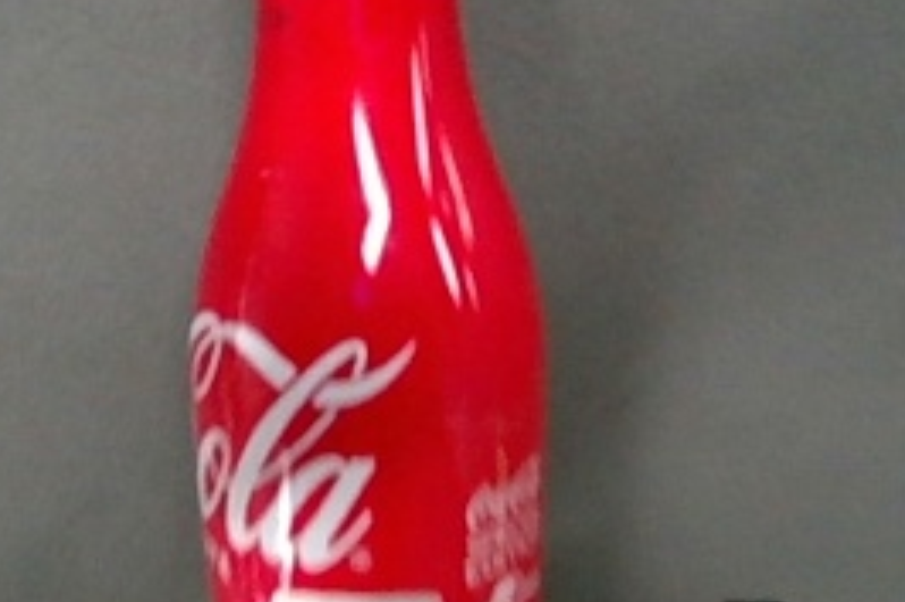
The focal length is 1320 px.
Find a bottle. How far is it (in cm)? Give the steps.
Position in the image: (369, 372)
Endpoints: (192, 386), (542, 386)
Apparent size = 542 - 192 = 350 px
Physical size ≈ 4.6 cm
Depth = focal length × physical size / apparent size = 1320 × 4.6 / 350 = 17.3 cm
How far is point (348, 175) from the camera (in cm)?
16.1
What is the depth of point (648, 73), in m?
0.209
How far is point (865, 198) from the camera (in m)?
0.215
